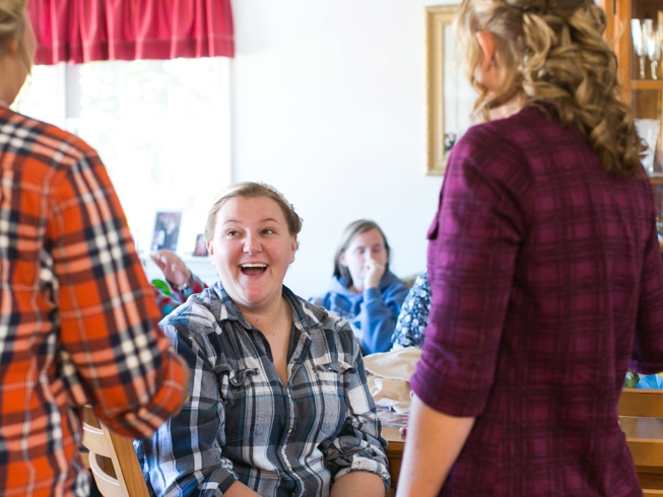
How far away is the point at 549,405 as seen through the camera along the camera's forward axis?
40.5 inches

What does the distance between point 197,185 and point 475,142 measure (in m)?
3.84

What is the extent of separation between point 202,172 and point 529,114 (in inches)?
150

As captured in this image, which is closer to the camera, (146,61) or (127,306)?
(127,306)

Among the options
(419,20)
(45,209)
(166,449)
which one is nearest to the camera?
(45,209)

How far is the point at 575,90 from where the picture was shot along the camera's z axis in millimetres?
1036

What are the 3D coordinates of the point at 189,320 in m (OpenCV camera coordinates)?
(-0.27, 0.14, 1.78)

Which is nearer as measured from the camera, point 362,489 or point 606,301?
point 606,301

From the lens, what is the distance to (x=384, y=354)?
238 cm

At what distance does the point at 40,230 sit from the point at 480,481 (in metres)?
0.53

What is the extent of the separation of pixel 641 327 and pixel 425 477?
0.39 m

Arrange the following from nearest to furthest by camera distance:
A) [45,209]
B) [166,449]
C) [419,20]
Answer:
1. [45,209]
2. [166,449]
3. [419,20]

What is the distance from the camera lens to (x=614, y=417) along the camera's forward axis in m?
1.07

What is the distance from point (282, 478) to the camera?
1748 mm

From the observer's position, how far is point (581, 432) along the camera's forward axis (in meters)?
1.03

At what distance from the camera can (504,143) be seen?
1006mm

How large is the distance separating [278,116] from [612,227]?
3629mm

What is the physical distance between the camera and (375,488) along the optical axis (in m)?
1.81

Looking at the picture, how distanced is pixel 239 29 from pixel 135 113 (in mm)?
689

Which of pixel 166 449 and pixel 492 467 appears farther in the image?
pixel 166 449

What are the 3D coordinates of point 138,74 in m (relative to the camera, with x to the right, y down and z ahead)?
(-0.98, -0.88, 4.73)

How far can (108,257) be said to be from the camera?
3.05ft

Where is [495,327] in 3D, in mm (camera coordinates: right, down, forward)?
(172, 83, 994)
